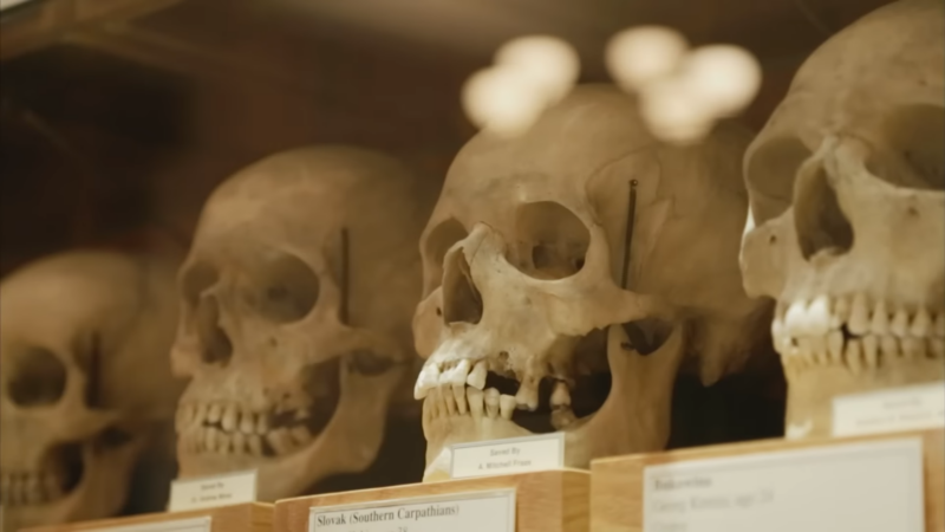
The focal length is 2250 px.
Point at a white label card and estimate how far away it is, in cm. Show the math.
Location: (508, 455)
Edge pixels: (453, 462), (564, 449)
Size in the image = sqrt((564 - 453)**2 + (462 - 449)**2) = 112 px
Real size ~ 4.9 cm
Depth = focal length * real size / size in the image = 2250 * 4.9 / 112 = 98.4 cm
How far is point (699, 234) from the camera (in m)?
1.026
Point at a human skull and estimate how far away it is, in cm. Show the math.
Location: (566, 280)
Edge pixels: (424, 475), (718, 128)
Size in the image = sqrt((718 - 424)**2 + (475 - 128)**2) = 455 px
Real size ~ 20.8 cm
Depth = focal length * real size / size in the image = 2250 * 20.8 / 455 = 102.9 cm
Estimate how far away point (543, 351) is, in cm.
101.2
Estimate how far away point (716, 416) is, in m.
1.017
